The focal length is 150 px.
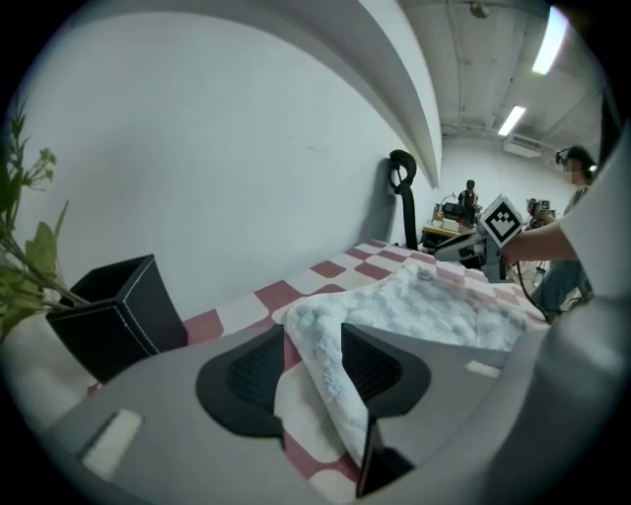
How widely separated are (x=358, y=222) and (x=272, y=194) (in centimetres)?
39.4

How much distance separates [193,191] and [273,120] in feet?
0.68

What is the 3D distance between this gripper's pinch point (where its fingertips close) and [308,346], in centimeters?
6.8

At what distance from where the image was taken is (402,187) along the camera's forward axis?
508mm

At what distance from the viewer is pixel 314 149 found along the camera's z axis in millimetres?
332

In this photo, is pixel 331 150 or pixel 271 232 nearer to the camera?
pixel 271 232

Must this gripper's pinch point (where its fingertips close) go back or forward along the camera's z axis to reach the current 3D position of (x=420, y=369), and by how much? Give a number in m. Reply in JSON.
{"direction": "back", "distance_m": 0.071}

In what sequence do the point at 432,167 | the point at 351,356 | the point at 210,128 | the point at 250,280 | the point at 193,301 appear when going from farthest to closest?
the point at 432,167
the point at 250,280
the point at 193,301
the point at 210,128
the point at 351,356

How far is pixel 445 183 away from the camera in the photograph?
9.847ft

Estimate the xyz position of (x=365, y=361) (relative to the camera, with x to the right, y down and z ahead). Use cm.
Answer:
(2.7, 5.8, 6.6)

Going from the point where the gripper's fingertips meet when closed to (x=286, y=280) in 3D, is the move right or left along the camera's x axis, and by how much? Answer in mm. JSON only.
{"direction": "left", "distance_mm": 64}

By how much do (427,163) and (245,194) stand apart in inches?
87.42

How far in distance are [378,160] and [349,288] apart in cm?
61.5

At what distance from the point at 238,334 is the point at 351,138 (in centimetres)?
57.3

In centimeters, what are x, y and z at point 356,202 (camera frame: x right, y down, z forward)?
(15.9, -18.4, 53.4)

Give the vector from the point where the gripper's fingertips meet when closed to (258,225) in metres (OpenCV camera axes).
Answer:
(-0.120, -0.106, 0.179)

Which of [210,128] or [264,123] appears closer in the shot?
[210,128]

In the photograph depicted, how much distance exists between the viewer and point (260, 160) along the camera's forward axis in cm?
25.1

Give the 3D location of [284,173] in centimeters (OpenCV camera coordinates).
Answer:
(-6.4, -16.9, 29.7)

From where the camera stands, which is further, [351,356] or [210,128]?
[210,128]

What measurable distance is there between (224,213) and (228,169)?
3.07 inches

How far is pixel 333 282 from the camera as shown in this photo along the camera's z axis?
294 mm

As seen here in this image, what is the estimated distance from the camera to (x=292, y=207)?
33.7 cm

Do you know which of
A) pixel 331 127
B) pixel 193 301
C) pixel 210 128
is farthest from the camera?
pixel 331 127

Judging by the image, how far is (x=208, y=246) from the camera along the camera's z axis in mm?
227

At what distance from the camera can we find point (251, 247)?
0.948ft

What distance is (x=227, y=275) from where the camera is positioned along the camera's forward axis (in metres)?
0.26
